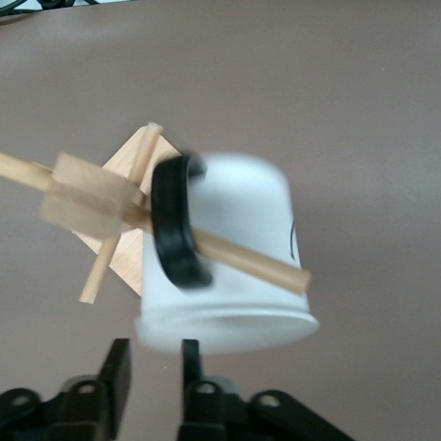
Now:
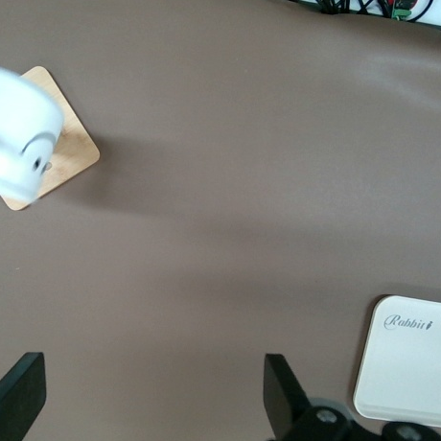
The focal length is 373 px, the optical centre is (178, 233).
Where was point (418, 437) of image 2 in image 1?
on the gripper
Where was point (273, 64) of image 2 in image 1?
[413, 53]
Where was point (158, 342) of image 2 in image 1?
[351, 419]
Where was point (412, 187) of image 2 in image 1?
out of view
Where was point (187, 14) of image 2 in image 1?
[297, 23]
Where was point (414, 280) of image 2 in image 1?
out of view
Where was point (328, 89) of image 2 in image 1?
out of view
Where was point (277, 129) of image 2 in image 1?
[436, 128]
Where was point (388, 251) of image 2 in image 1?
out of view
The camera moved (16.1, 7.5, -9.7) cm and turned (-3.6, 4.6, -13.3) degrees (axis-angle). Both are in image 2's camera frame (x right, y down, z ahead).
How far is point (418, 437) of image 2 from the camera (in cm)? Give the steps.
In image 1: it moves with the camera, so can't triangulate
Depth by eye ≈ 9.2 cm
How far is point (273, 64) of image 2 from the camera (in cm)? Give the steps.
In image 1: (413, 53)
Lens distortion: small
Without the rotation = (413, 53) rotated by (3.6, -4.6, 13.3) degrees = (415, 88)
Shift in x = 415 - 273 = 142 px
Pixels from centre = 415 - 178 = 237 px
Depth = (focal length * move right - pixels from centre * move ahead) / shift = (373 * 16.1 - 237 * (-9.7)) / 142 = (6005.3 - (-2298.9)) / 142 = 8304.2 / 142 = 58.5 cm
